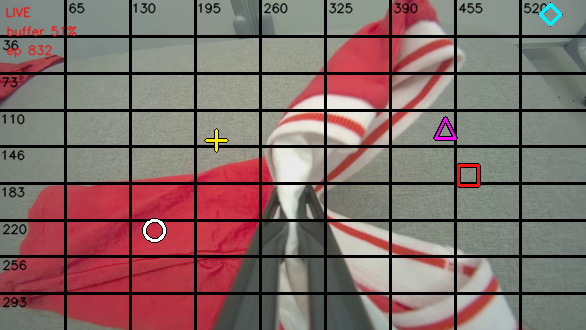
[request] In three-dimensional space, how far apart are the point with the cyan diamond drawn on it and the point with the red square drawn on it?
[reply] The Euclidean distance from the point with the cyan diamond drawn on it to the point with the red square drawn on it measures 28.9 inches.
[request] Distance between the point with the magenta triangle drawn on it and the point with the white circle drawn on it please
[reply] The real-world distance between the point with the magenta triangle drawn on it and the point with the white circle drawn on it is approximately 11.9 inches.
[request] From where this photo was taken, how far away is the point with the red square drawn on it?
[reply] The camera sees the point with the red square drawn on it at a depth of 9.2 inches.
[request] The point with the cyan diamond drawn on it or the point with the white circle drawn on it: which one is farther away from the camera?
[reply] Between the point with the cyan diamond drawn on it and the point with the white circle drawn on it, the object deeper in the scene is the point with the cyan diamond drawn on it.
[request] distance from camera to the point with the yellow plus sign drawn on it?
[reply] Along the camera's viewing axis, the point with the yellow plus sign drawn on it is 10.5 inches out.
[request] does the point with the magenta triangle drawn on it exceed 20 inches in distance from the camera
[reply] No
